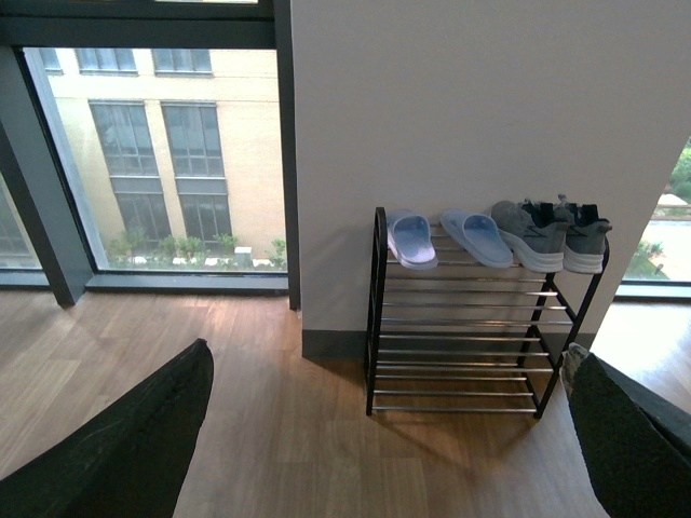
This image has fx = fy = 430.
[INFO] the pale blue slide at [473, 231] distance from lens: 89cm.
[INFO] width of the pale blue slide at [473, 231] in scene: 8cm.
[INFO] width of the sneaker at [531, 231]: 12cm.
